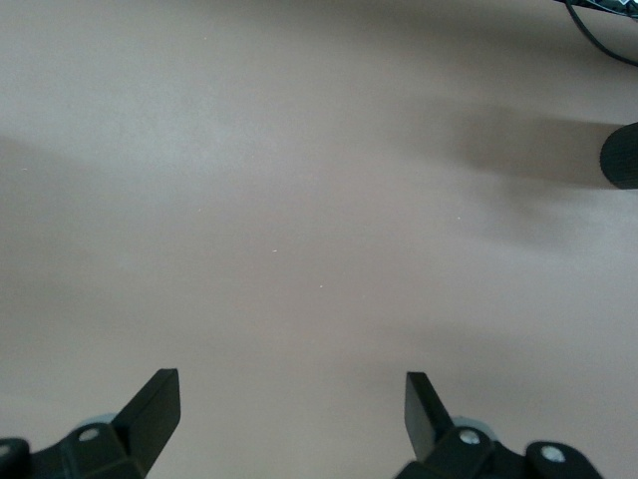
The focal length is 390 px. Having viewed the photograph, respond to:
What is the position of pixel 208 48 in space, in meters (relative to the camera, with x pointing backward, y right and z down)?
(-0.573, -0.169, -0.288)

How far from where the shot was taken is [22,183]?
0.593 metres

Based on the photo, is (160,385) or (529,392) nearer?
(160,385)

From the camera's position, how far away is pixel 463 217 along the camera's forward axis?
23.13 inches

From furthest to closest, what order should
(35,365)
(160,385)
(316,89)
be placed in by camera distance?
(35,365)
(316,89)
(160,385)

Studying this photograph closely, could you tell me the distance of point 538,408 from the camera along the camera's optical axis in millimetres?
610

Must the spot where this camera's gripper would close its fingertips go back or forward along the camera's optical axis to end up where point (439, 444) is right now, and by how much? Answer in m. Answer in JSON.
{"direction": "back", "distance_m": 0.060}

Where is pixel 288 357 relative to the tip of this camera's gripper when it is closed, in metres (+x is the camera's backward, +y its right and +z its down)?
(-0.445, -0.041, 0.125)

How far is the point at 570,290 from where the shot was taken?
0.594 m

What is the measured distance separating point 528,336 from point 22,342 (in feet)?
2.643

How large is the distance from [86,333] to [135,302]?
96 millimetres

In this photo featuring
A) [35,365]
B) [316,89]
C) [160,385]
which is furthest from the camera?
[35,365]

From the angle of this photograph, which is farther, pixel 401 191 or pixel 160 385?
pixel 401 191

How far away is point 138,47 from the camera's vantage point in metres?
0.574

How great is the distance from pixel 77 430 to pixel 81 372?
62.3cm

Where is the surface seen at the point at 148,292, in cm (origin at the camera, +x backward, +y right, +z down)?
(-60.4, -27.3, 8.1)

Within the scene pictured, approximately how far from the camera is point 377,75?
0.572m

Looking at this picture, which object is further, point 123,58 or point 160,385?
point 123,58

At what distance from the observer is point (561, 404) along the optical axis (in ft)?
1.997

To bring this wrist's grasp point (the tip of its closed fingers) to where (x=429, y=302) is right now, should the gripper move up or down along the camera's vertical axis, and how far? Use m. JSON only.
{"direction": "down", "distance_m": 0.036}

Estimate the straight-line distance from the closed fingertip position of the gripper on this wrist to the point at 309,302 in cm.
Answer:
43.9

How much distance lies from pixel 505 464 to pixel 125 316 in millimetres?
625

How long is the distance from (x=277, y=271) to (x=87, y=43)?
448 millimetres

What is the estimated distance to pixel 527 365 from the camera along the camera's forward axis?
0.605m

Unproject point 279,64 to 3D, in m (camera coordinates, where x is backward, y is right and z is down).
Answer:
(-0.573, -0.063, -0.263)

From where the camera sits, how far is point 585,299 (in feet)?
1.951

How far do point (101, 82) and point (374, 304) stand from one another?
537 mm
